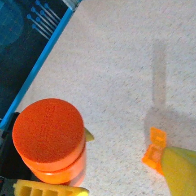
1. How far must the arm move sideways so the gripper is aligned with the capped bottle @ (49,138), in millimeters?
Looks like 17 mm to the left.
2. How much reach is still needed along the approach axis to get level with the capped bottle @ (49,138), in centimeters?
2.2 cm.
